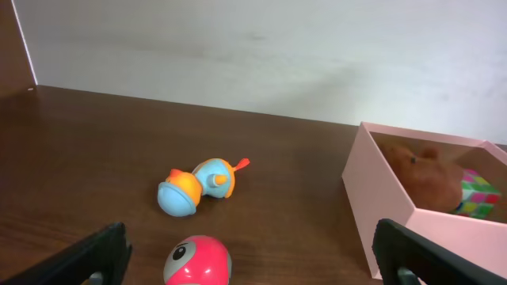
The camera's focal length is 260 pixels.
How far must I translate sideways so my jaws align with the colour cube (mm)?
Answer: 305 mm to the right
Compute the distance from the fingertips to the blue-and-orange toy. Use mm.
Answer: 242 mm
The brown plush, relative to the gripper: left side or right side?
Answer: right
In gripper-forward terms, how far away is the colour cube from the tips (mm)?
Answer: 206 mm
